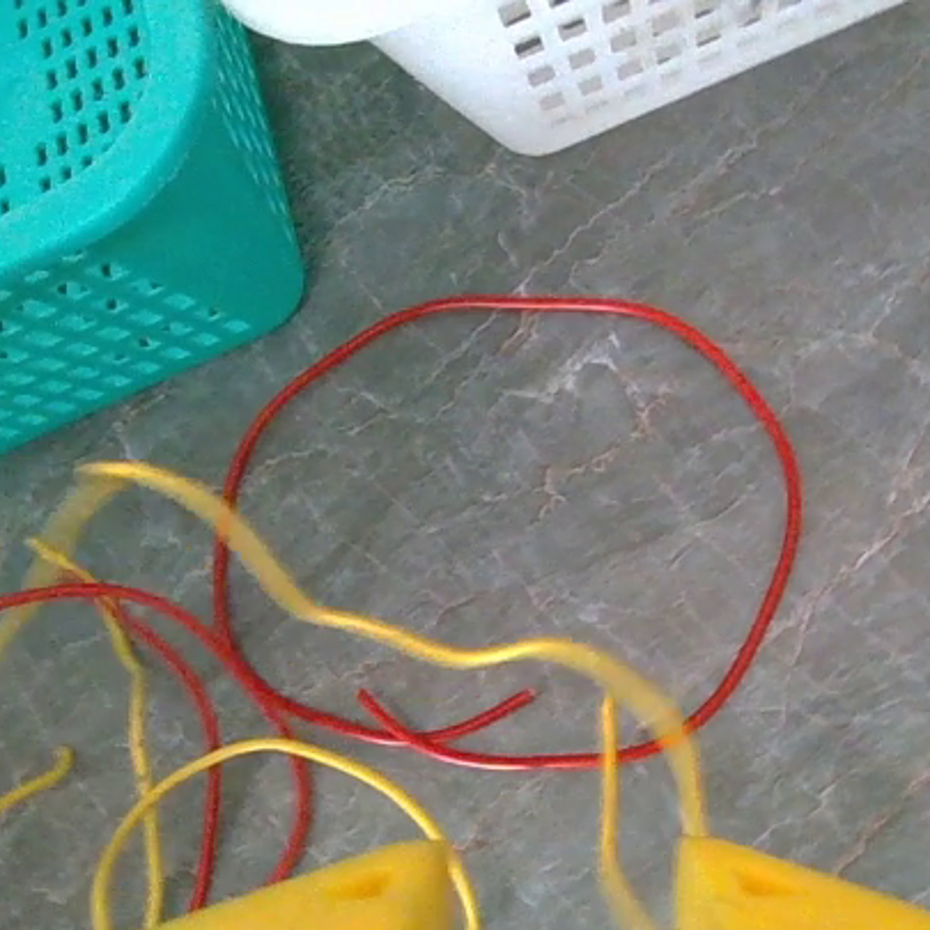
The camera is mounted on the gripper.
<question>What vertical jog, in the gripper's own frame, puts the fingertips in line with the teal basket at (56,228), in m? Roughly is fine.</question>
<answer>The up/down offset of the teal basket at (56,228) from the tool axis, in the gripper frame, is 0.05 m up.</answer>
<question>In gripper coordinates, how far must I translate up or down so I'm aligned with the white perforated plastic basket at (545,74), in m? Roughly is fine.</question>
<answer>For the arm to point straight at the white perforated plastic basket at (545,74), its up/down shift in the tool frame is 0.08 m up.</answer>
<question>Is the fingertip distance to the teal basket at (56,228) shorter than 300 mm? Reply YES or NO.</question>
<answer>YES</answer>
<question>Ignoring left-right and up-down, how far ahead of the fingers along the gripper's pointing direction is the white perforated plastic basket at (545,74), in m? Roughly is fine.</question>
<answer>The approach-axis offset between the TCP and the white perforated plastic basket at (545,74) is 0.17 m.</answer>
